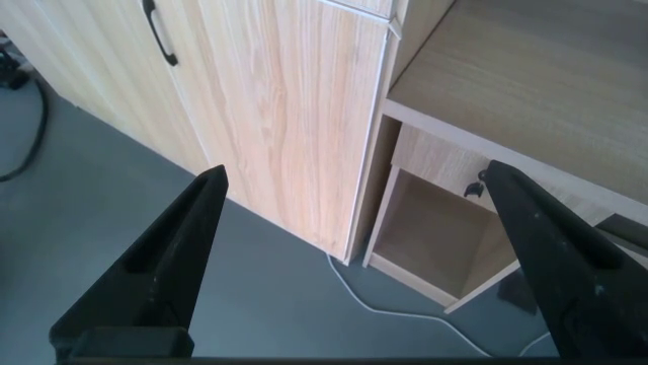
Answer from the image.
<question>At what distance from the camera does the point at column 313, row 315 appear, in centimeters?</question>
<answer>About 95.8 centimeters</answer>
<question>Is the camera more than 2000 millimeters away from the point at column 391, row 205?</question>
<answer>No</answer>
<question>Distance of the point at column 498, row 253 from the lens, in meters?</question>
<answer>About 0.758 meters</answer>
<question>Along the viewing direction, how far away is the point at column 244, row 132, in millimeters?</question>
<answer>About 679 millimeters</answer>
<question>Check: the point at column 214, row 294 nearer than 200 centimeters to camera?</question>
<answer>Yes</answer>
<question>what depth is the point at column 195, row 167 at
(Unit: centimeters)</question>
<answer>About 97.3 centimeters</answer>
